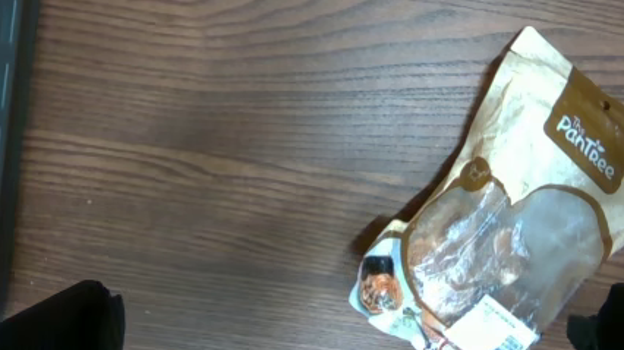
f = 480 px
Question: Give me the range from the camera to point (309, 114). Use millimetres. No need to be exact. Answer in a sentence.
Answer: I'd estimate 325 millimetres.

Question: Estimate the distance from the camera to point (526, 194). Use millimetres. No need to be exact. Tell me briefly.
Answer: Estimated at 297 millimetres.

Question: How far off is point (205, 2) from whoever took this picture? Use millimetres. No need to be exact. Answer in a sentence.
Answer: Its depth is about 319 millimetres.

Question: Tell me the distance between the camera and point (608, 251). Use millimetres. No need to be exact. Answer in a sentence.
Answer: Point (608, 251) sits about 312 millimetres away.

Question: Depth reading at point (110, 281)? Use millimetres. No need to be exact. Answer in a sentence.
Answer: The camera is 338 millimetres from point (110, 281).

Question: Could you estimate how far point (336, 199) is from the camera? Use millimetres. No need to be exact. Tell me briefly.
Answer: Maybe 330 millimetres.

